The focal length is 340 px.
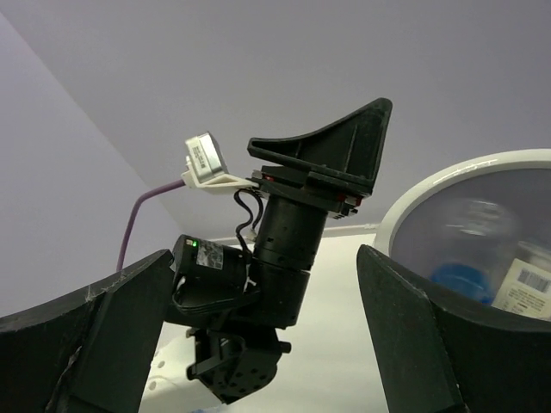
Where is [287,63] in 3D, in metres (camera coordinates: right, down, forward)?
(0.019, -0.274, 0.636)

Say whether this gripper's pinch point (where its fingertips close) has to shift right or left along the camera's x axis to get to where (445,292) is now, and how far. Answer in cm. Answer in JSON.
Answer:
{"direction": "right", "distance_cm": 5.1}

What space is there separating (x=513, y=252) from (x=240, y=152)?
588 millimetres

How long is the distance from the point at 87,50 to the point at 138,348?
0.860 meters

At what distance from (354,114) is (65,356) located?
0.775ft

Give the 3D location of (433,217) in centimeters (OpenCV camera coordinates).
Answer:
(18.6, 1.0, 40.4)

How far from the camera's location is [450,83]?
1.826ft

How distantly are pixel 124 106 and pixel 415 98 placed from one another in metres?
0.674

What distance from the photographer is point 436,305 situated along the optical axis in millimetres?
81

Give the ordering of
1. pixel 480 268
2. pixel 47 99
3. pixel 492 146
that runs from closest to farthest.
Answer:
pixel 480 268 < pixel 492 146 < pixel 47 99

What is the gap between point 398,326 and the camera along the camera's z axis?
98 mm

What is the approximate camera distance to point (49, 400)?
0.070 m

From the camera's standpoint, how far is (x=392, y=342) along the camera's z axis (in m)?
0.103

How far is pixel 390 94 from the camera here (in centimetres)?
60.8

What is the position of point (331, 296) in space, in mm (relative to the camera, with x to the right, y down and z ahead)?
(113, 180, 701)

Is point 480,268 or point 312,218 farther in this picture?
point 480,268

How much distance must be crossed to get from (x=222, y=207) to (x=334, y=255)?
0.383 m

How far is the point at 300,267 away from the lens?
273 mm

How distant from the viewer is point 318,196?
0.259m

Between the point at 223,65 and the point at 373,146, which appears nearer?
the point at 373,146

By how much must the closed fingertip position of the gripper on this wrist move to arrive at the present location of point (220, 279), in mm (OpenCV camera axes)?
(-36, 32, 100)

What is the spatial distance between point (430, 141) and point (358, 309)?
34.7 cm

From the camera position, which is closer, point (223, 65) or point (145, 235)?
point (223, 65)

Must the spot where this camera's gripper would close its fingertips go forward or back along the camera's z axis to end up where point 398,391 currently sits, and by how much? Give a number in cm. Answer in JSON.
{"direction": "back", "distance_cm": 5.1}

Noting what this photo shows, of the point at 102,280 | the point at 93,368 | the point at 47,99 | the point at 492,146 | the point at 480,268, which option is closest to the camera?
the point at 93,368

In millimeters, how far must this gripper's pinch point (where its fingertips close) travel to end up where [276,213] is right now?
120

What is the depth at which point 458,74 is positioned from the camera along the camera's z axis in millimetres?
543
